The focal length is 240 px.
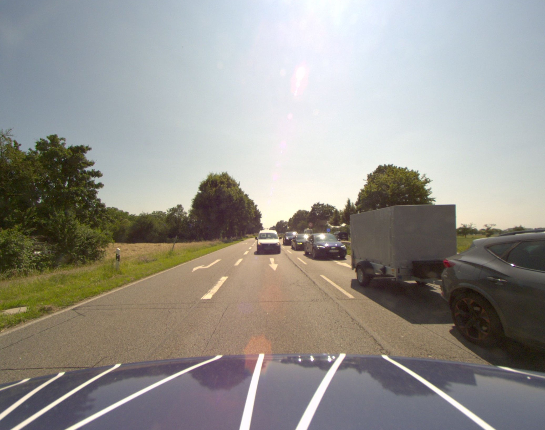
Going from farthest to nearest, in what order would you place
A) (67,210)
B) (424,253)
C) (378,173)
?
(378,173)
(67,210)
(424,253)

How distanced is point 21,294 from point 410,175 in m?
38.0

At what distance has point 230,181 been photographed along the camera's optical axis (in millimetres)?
44948

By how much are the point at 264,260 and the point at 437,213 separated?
1030cm

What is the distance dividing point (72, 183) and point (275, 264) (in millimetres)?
19591

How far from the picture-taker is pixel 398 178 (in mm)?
34530

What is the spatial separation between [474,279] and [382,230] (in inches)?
101

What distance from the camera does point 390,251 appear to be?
5414mm

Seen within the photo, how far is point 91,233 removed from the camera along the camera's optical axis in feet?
58.9

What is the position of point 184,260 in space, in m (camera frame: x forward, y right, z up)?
(14.20, -5.36, -2.79)

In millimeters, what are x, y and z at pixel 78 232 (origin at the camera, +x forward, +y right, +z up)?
(16288, -13759, -1292)

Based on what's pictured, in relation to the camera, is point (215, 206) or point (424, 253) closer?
point (424, 253)

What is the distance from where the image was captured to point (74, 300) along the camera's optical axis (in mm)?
5780

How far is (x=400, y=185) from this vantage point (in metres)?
32.4

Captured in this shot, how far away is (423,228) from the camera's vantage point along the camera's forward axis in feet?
17.5

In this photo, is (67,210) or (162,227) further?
(162,227)

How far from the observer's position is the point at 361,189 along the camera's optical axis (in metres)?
38.8

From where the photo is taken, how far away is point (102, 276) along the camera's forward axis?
915 centimetres

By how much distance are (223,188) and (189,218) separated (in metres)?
31.5

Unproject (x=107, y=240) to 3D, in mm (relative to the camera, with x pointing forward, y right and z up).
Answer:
(19774, -14171, -2216)

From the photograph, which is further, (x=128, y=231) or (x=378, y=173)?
(x=128, y=231)

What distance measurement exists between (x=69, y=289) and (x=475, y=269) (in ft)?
33.7

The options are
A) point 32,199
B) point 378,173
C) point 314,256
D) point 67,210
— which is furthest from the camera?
point 378,173
